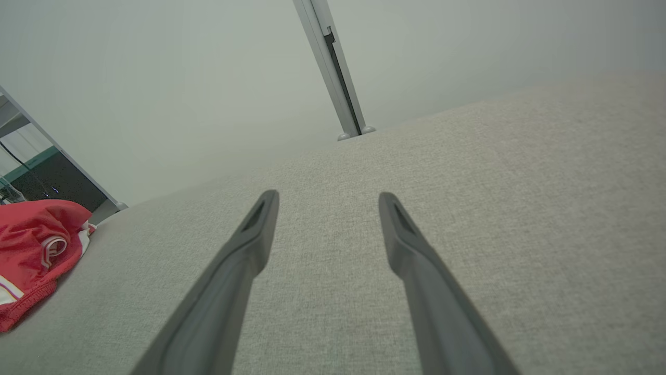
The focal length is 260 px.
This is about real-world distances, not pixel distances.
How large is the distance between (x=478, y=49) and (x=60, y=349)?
2.740ft

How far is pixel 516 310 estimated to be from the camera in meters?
0.145

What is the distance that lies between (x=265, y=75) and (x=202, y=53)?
0.536ft

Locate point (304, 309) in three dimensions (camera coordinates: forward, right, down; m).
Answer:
(0.192, -0.021, 0.095)

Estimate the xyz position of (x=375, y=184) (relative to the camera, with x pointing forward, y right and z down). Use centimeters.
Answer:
(27.8, 4.9, 0.0)

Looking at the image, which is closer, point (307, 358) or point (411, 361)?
point (411, 361)

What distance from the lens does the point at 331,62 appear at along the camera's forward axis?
61.1 cm

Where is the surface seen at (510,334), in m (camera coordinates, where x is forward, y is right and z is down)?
(0.137, 0.100, 0.084)

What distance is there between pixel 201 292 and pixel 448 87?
26.59 inches

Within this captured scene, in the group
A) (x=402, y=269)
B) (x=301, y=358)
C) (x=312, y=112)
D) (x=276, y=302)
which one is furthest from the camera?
(x=312, y=112)

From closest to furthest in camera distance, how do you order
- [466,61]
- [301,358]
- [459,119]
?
[301,358]
[459,119]
[466,61]

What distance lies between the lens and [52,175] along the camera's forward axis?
159.8 cm

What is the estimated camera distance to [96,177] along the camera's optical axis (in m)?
0.929

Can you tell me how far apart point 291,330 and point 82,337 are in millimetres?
258

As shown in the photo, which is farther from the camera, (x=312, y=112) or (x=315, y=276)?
(x=312, y=112)

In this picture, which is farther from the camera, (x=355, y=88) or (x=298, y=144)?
(x=298, y=144)

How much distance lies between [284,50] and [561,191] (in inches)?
23.39

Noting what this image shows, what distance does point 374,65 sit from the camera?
0.594 meters

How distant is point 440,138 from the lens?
0.310m

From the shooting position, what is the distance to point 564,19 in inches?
19.33

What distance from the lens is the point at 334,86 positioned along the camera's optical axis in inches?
25.14

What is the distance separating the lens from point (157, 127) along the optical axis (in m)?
0.766

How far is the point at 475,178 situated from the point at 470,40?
46.3 centimetres
